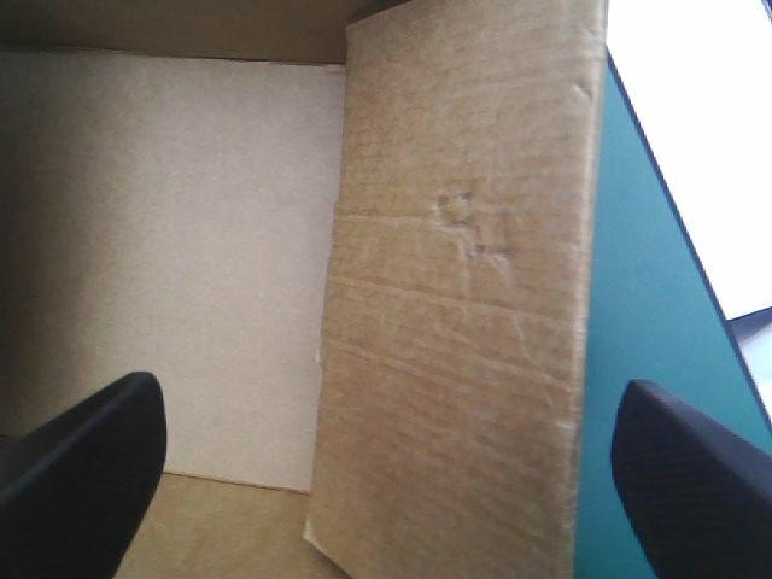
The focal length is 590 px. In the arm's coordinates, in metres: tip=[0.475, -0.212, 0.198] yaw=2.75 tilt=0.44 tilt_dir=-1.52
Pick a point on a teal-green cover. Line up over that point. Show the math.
Teal-green cover: pixel (658, 326)
Where the gripper would land: (417, 386)
Error right in the picture: about 0.070 m
Error up in the picture: about 0.017 m
Picture right, in the arm's axes = (cos(yaw), sin(yaw)) = (cos(2.75), sin(2.75)) = (-0.924, 0.382)
Picture up, in the arm's axes = (-sin(yaw), cos(yaw)) = (-0.382, -0.924)
Move = error right * picture right + error up * picture up = 0.070 * (-0.924, 0.382) + 0.017 * (-0.382, -0.924) = (-0.071, 0.011) m
Goal = tip + move = (0.475, -0.212) + (-0.071, 0.011) = (0.404, -0.201) m
Length of the move = sqrt((-0.071)^2 + 0.011^2) = 0.072 m
Lined up already (within 0.02 m)? 0.072 >= 0.02, so no
